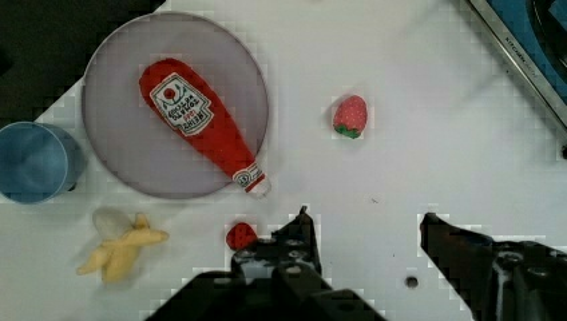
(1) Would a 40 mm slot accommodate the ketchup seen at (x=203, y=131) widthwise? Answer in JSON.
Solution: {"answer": false}
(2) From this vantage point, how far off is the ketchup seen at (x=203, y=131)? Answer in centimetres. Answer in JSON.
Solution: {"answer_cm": 49.0}
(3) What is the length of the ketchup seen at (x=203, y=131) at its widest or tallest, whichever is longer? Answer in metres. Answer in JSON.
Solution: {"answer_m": 0.191}
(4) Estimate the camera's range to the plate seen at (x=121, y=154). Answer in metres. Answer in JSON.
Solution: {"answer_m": 0.533}
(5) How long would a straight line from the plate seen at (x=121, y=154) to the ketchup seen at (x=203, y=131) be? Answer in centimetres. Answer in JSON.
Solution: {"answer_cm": 12.6}
